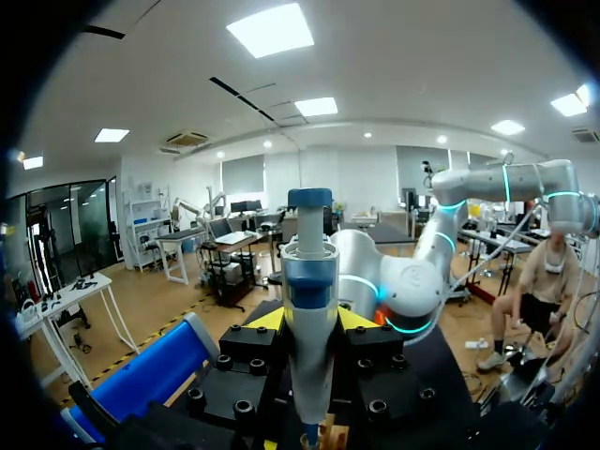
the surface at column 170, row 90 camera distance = 1.4 metres
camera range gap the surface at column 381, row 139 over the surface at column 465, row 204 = 3.8 metres
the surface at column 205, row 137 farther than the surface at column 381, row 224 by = 0.8 metres
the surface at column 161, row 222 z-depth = 3.8 metres
